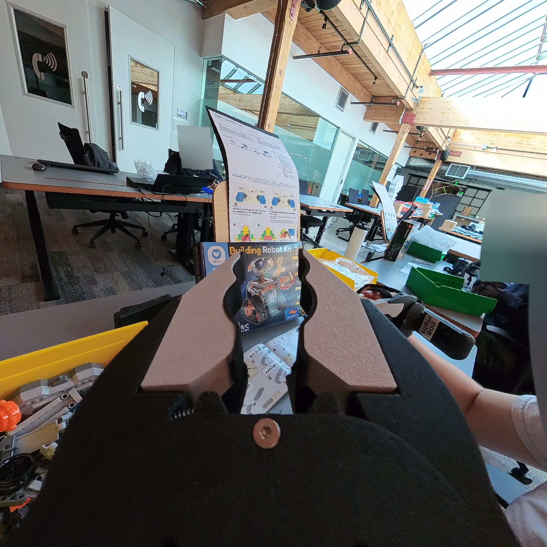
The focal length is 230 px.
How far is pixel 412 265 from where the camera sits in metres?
1.437

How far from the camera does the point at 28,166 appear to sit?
1390 millimetres

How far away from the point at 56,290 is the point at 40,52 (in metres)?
3.291

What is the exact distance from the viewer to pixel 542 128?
4428 mm

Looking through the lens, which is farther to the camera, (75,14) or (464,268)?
(75,14)

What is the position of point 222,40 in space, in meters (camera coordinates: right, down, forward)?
(-0.777, -3.544, 3.488)

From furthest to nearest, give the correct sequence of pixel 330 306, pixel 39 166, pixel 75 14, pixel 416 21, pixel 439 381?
pixel 416 21 > pixel 75 14 > pixel 39 166 > pixel 330 306 > pixel 439 381

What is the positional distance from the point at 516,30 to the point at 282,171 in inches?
259.77

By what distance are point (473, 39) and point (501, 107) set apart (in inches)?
55.23

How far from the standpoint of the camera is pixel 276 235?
73.9 centimetres

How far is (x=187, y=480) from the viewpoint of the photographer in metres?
0.044

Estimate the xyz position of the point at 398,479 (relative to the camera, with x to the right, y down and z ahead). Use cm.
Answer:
(2.4, 3.9, 4.3)

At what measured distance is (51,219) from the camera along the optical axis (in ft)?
8.274

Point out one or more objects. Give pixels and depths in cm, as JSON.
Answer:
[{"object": "blue robot kit box", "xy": [266, 284], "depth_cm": 60.2}, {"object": "yellow parts bin", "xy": [58, 351], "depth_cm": 33.3}, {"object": "folded-out building manual", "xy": [266, 367], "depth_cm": 49.9}, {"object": "curled instruction sheet", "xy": [260, 183], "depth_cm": 66.4}, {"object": "green tray", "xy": [444, 290], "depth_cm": 97.1}, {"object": "grey table", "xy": [74, 322], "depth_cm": 50.2}]

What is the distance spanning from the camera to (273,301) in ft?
2.022

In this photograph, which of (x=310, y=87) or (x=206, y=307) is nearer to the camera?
(x=206, y=307)

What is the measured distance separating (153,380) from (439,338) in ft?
1.442

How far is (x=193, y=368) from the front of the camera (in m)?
0.068
